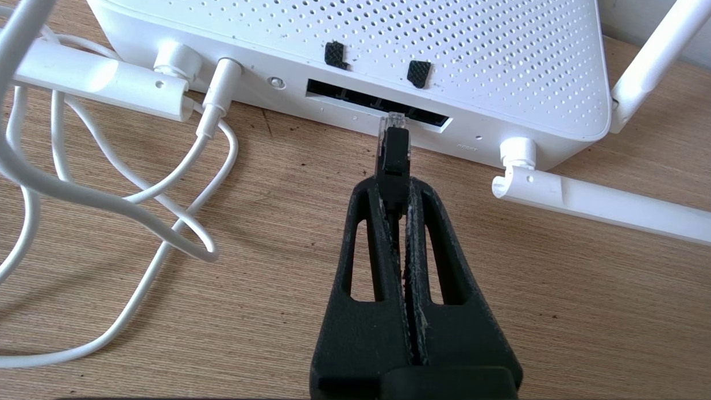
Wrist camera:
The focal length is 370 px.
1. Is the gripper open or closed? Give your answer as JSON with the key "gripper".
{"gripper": "closed"}
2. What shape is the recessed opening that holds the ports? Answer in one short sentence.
It is a long, narrow rectangle.
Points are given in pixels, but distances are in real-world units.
3. Now find how far point (611, 227) is from point (275, 230). A rough figure will do. Tell me briefly.
The Euclidean distance from point (275, 230) to point (611, 227) measures 0.15 m.
4. What is the depth value of point (74, 271)? A rough figure will do. Tell me briefly.
The z-distance from the camera to point (74, 271) is 0.12 m.
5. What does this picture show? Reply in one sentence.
A black gripper holds a small connector with a clear tip in front of the ports of a white router, with white cables lying on a wood-grain surface.
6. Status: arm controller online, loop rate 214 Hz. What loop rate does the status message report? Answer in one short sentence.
The reported loop rate is 214 Hz.
7. how far away is the router at (261, 40) from the camera in this shot
A rough figure will do. Use a full sentence.
The router at (261, 40) lies at roughly 0.12 m from the camera.
